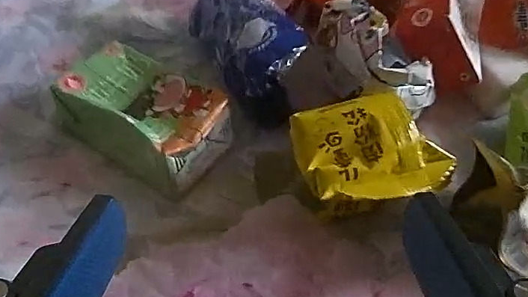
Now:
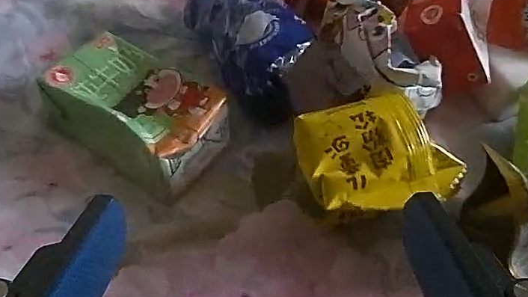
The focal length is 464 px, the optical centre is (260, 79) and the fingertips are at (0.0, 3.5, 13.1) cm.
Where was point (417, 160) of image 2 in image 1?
[407, 154]
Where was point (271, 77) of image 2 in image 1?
[270, 79]
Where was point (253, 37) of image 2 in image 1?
[252, 42]
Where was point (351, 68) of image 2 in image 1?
[346, 70]
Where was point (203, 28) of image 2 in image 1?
[207, 36]
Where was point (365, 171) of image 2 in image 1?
[357, 164]
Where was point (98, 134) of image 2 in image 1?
[108, 136]
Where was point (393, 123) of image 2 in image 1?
[383, 118]
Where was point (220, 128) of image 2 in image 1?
[223, 128]
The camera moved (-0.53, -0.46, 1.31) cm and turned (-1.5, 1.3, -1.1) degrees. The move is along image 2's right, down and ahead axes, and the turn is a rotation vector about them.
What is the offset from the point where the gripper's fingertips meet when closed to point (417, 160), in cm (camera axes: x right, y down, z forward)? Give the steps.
Match in image 1: (407, 154)
Lens distortion: too large to triangulate
Depth by eye ≈ 16.7 cm
Right of the camera ≈ 6.0 cm
Down from the camera ≈ 3.1 cm
From the fingertips = (right, down, depth) - fingertips = (6.0, 3.1, 16.7) - (0.0, 3.5, 13.1) = (6.0, -0.4, 3.6) cm
Would closing now pinch that exact spot? no
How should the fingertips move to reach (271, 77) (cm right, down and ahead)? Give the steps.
Match in image 1: (270, 79)
Lens distortion: too large to triangulate
Depth by eye ≈ 19.8 cm
Right of the camera = (x - centre x) × depth / focal length = (271 - 260) × 19.8 / 464 = 0.5 cm
Down from the camera = (y - centre y) × depth / focal length = (77 - 79) × 19.8 / 464 = -0.1 cm
From the fingertips = (right, down, depth) - fingertips = (0.5, -0.1, 19.8) - (0.0, 3.5, 13.1) = (0.5, -3.6, 6.7) cm
Would closing now pinch that exact spot? no
